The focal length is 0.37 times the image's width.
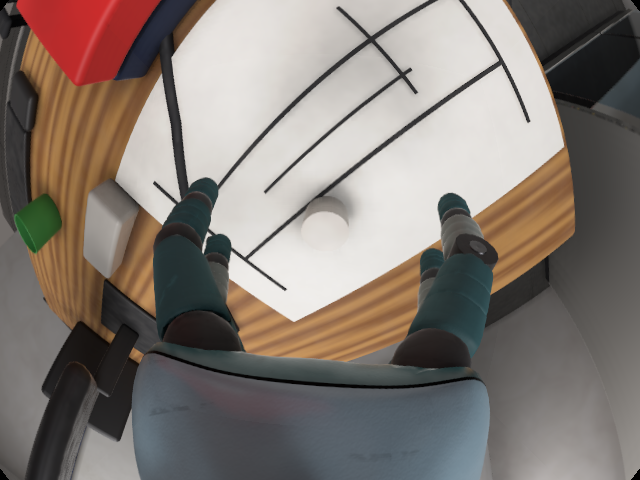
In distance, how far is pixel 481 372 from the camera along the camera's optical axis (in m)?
1.461

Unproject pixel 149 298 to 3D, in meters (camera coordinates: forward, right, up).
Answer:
(0.383, -0.345, -0.118)

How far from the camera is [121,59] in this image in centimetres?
10.4

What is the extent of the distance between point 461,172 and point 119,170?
15.68 inches

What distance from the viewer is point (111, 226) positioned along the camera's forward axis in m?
0.217

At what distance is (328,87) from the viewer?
0.555ft

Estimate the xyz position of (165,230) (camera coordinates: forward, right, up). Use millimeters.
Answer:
(71, -54, 3)

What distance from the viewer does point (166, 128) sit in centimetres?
19.0

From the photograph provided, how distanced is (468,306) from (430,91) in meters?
0.193

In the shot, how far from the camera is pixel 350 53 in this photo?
0.487ft

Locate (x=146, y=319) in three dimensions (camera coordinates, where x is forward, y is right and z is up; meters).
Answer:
(0.417, -0.395, -0.181)

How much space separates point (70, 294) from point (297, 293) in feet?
2.787

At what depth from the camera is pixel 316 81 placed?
0.165 m

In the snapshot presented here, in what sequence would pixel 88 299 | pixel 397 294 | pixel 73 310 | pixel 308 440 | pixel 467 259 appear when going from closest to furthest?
pixel 308 440 → pixel 467 259 → pixel 397 294 → pixel 88 299 → pixel 73 310

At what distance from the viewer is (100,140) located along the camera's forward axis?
0.198 metres

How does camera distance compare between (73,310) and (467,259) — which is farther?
(73,310)

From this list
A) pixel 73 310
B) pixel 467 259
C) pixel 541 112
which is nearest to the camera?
pixel 467 259

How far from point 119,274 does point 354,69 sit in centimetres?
51.6

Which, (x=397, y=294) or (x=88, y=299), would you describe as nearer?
(x=397, y=294)

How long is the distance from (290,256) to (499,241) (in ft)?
0.910

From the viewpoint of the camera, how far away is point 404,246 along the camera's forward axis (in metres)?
0.260

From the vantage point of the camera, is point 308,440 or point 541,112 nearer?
point 308,440

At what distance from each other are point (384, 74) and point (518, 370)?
2204 mm
